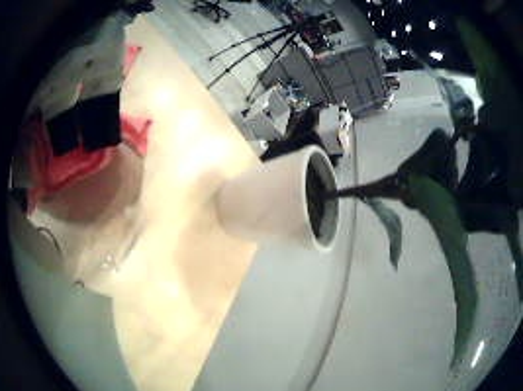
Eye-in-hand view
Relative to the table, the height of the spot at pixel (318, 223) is 17cm.
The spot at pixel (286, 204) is 19cm above the table.
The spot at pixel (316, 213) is 17cm above the table.
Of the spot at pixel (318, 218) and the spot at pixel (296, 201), the spot at pixel (296, 201) is higher.
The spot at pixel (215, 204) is 0cm above the table.
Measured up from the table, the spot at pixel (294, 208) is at 20cm.
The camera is 30cm above the table.
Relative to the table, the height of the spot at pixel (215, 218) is 0cm.
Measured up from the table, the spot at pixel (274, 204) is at 17cm.
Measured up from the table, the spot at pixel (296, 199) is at 20cm.
